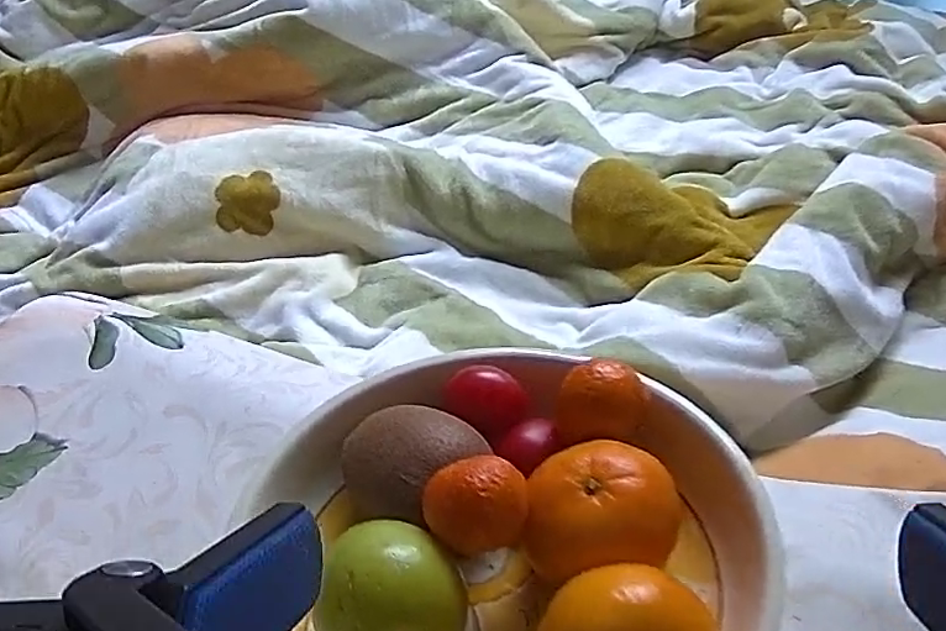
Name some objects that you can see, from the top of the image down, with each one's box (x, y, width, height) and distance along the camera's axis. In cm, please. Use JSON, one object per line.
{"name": "orange fruit", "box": [553, 359, 95, 86], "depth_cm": 34.2}
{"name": "red radish", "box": [442, 366, 88, 74], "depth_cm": 35.7}
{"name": "brown kiwi", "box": [340, 405, 149, 120], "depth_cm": 32.7}
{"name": "red radish", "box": [492, 417, 71, 60], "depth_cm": 35.0}
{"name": "orange fruit", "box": [522, 440, 161, 144], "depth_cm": 30.6}
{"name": "orange fruit", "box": [421, 454, 108, 102], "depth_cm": 29.5}

